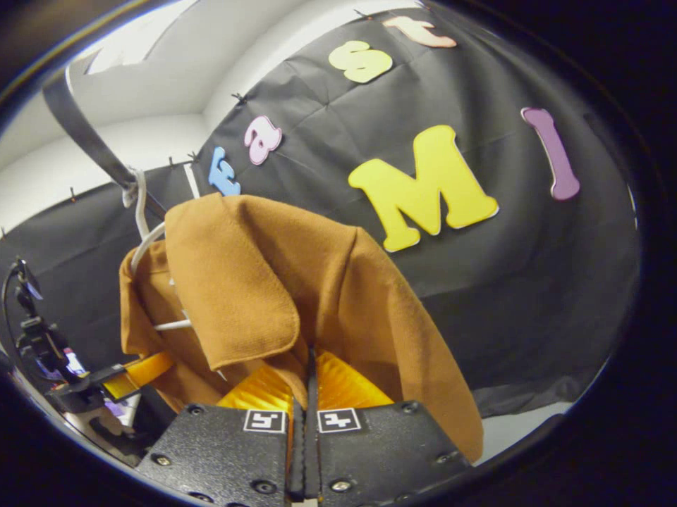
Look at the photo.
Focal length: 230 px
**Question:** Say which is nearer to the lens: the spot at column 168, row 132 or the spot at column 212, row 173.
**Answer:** The spot at column 212, row 173

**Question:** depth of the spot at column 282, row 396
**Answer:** 8.3 cm

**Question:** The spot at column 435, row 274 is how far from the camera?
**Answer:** 56.6 cm

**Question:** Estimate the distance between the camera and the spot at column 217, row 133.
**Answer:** 90.0 cm

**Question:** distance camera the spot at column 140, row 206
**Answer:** 14.9 cm

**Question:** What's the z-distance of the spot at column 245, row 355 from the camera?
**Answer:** 9.0 cm

